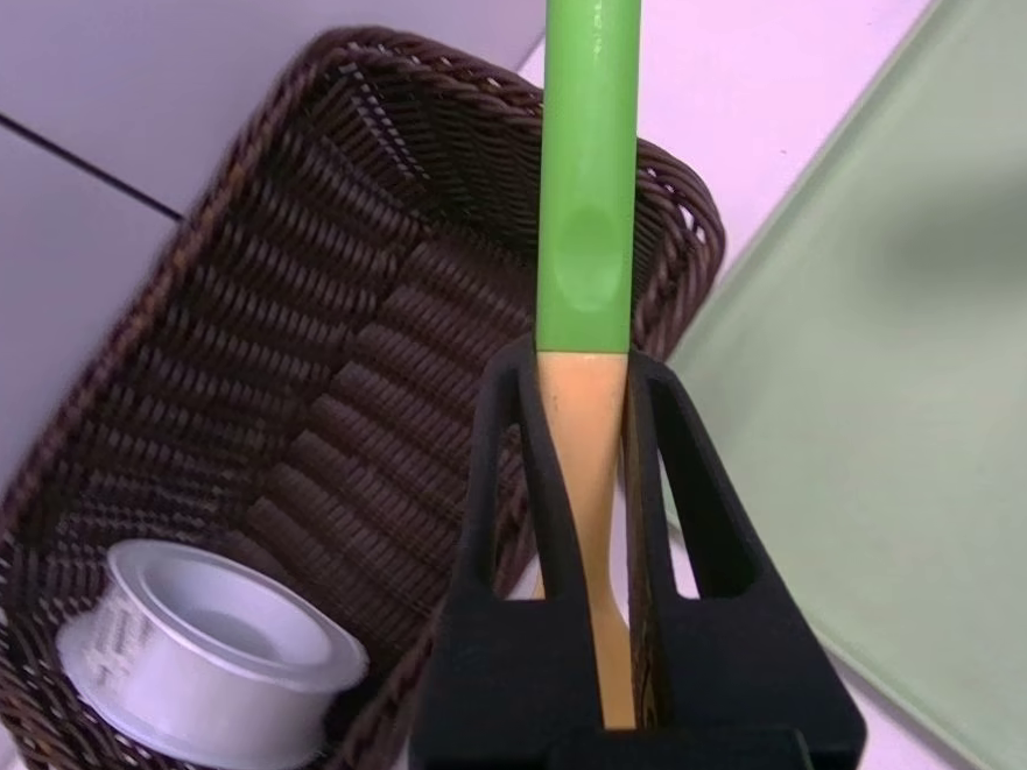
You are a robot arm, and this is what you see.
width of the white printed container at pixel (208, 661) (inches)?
approximately 3.6 inches
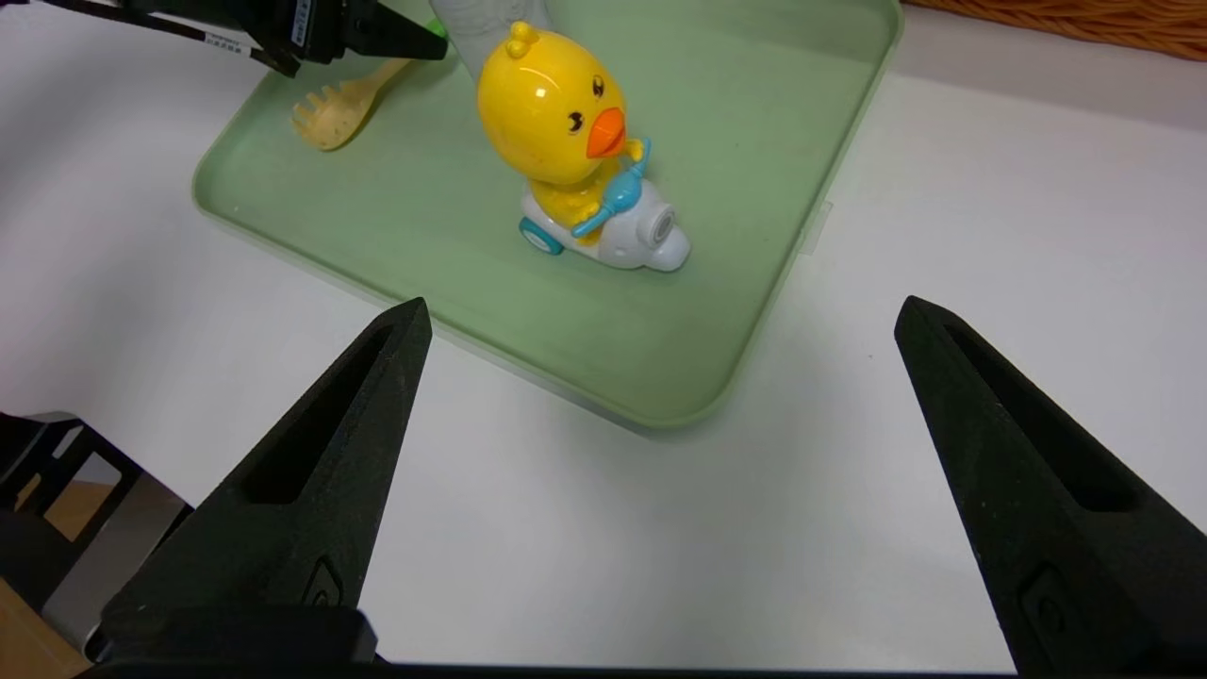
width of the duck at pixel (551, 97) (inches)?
approximately 2.0 inches
